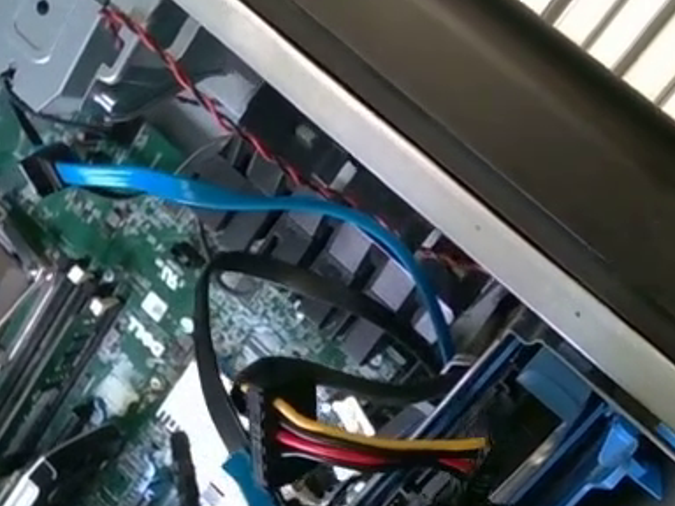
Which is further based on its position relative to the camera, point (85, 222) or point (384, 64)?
point (85, 222)

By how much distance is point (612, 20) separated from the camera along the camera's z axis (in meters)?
0.29

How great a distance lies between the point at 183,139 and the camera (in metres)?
0.36

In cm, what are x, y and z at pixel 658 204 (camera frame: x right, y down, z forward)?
(6.5, -1.0, 13.5)

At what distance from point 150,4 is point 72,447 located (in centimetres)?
23.9

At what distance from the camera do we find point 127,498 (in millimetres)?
402

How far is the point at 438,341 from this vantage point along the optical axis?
22.1 centimetres

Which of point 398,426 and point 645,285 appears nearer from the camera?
point 645,285

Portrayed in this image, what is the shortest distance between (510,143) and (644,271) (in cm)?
3.9

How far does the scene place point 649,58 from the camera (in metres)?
0.28

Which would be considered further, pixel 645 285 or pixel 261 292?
pixel 261 292

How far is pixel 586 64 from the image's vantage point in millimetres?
144

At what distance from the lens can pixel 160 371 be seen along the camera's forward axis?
1.252ft

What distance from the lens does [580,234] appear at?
14.1 cm

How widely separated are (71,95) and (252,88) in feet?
0.28

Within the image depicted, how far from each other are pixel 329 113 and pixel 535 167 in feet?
0.16

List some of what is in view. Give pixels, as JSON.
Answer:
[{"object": "blue cable", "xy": [241, 199]}]

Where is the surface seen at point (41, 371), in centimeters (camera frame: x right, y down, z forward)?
(-15.2, 6.1, 37.1)
